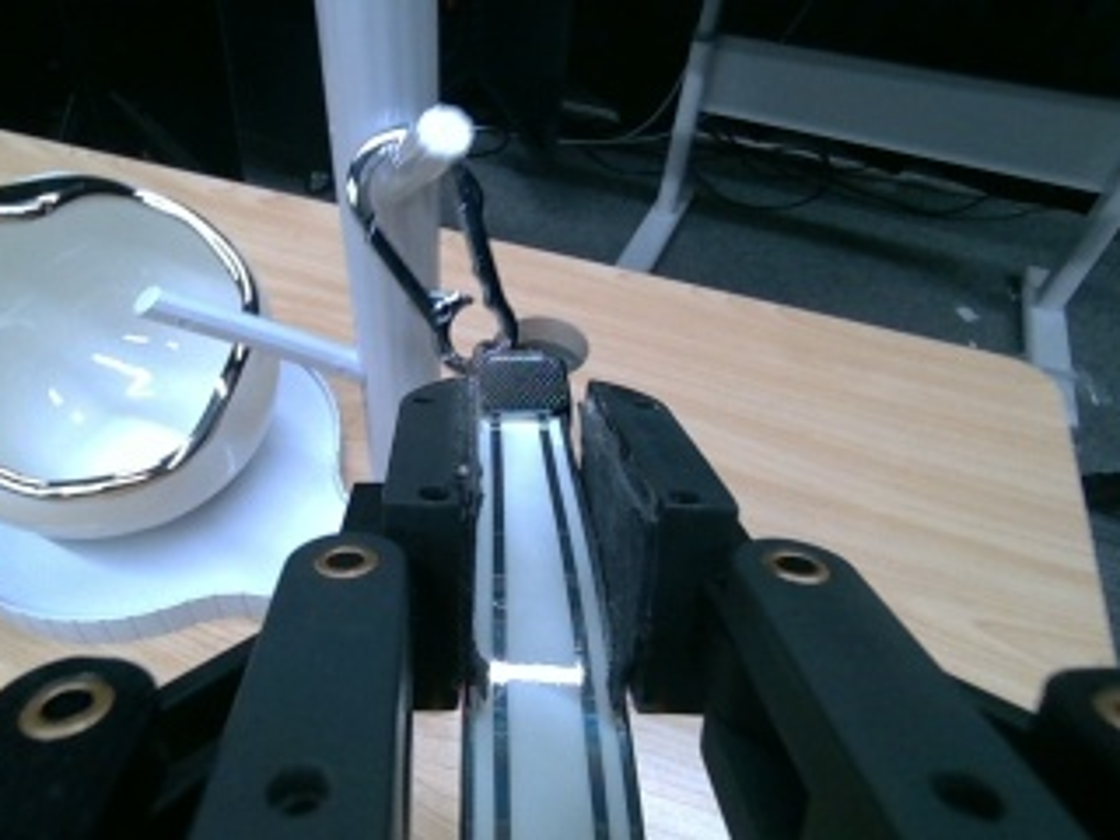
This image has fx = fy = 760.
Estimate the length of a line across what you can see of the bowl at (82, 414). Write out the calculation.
Actual size: about 12.5 cm
Opposite edges: (77, 176), (77, 537)
Apparent size = 537 - 176 = 361 px
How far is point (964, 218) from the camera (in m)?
1.678
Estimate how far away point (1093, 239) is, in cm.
133.2
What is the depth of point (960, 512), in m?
0.321
